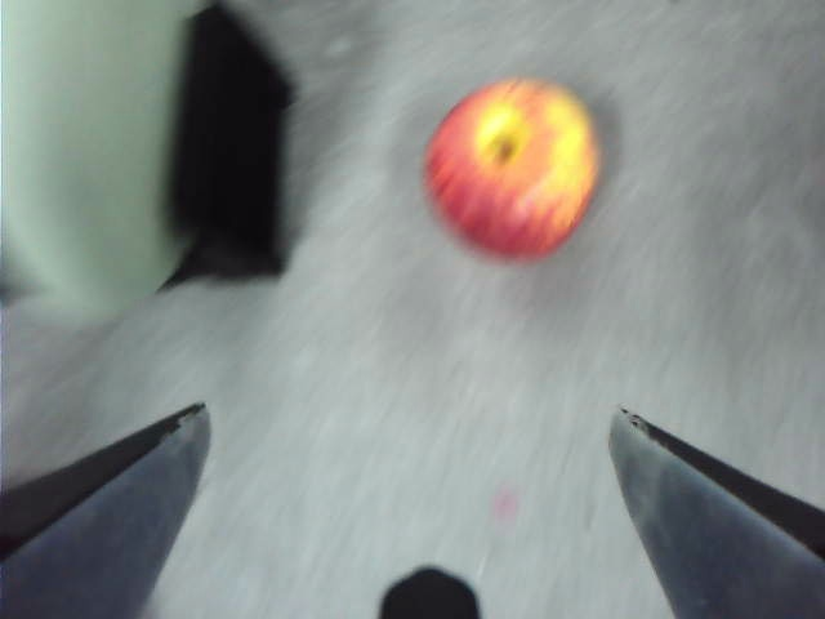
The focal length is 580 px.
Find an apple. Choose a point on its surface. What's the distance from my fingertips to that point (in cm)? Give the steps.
Where the fingertips would meet: at (427, 447), depth ≈ 12.3 cm
Apple: at (513, 167), depth ≈ 23.5 cm
Forward = object depth - fingertip depth = 23.5 - 12.3 = 11.2 cm
Right of the fingertips ≈ 3.6 cm
Down from the fingertips ≈ -8.6 cm
Distance = sqrt(forward^2 + right^2 + down^2) = sqrt(11.2^2 + 3.6^2 + (-8.6)^2) = 14.6 cm
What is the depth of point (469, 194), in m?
0.241
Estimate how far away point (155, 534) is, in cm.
10.3
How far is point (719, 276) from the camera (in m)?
0.265
